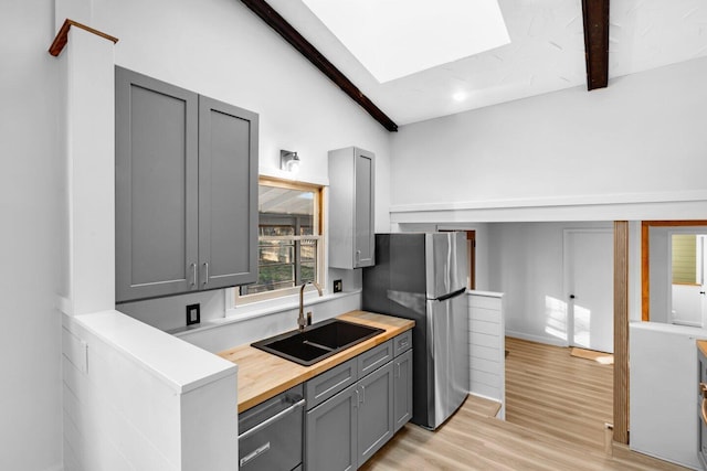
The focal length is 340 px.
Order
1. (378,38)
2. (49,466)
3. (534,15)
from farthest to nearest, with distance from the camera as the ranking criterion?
(378,38)
(534,15)
(49,466)

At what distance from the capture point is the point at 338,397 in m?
2.02

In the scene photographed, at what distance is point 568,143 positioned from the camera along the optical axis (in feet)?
9.27

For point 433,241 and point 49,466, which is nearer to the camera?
point 49,466

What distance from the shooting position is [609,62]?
8.10ft

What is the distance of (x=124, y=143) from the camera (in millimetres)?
1425

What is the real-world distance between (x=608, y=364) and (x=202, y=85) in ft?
19.4

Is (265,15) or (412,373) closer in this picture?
(265,15)

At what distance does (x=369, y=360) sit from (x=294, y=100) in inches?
79.8

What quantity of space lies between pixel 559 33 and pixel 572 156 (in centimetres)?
98

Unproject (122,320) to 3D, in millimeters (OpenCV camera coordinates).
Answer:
(-865, 318, 1265)

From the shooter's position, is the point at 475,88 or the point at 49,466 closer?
the point at 49,466

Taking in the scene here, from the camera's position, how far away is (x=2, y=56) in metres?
1.40

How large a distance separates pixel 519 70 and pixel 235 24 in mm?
2132

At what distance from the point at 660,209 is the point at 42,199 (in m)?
3.71

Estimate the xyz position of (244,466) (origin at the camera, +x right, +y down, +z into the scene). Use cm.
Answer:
(-47, 99, 146)

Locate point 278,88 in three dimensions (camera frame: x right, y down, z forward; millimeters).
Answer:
(-559, -1101, 2537)

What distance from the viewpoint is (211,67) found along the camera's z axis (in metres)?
2.12

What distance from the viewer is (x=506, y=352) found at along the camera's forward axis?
5234mm

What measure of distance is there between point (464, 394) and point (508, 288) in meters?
3.24

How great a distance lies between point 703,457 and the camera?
7.31ft

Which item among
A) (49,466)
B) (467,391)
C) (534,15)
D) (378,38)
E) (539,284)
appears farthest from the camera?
(539,284)

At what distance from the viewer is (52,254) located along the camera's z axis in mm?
1514
